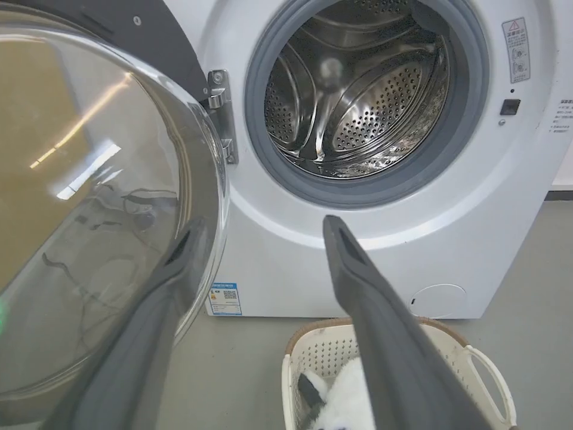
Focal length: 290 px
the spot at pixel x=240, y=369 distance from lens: 60.2 cm
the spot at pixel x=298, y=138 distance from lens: 83.2 cm
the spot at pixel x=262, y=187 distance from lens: 49.7 cm
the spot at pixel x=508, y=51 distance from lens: 37.1 cm
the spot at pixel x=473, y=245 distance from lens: 53.1 cm
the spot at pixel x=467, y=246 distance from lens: 53.5 cm
